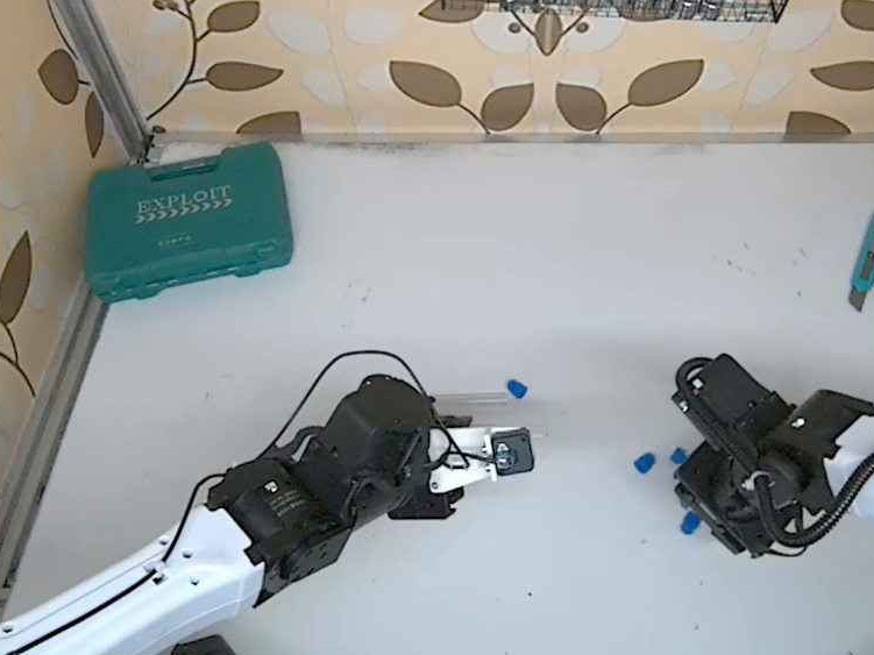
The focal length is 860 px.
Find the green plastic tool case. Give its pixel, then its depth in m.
(163, 223), 1.074 m
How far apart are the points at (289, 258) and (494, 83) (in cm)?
36.9
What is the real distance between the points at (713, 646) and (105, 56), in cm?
100.7
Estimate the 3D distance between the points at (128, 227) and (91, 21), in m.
0.272
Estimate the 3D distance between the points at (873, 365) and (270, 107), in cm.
86.7
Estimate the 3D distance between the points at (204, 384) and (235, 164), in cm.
31.5
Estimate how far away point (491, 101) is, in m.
1.220
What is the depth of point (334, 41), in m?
1.137
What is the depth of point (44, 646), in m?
0.462
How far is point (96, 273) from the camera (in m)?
1.025
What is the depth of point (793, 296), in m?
1.061
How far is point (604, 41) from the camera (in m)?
1.140
